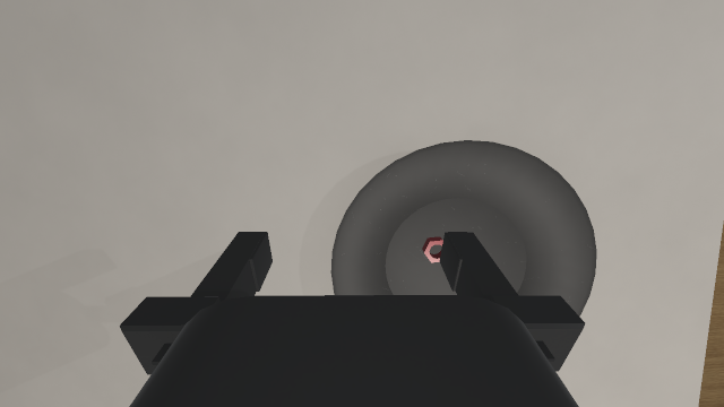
Input: What's the depth to the nut seen at (427, 247)? (in cm) Digits only.
Output: 18.5
Input: Camera distance of the plate seen at (466, 198)? (in cm) Digits only.
Output: 18.6
Input: For the log: distance between the nut seen at (427, 247) and the plate seen at (466, 198)? (in cm) Digits only.
Output: 4.4
Input: What depth would a depth sensor at the camera report for pixel (424, 258)? (in cm) Digits only.
Output: 19.6
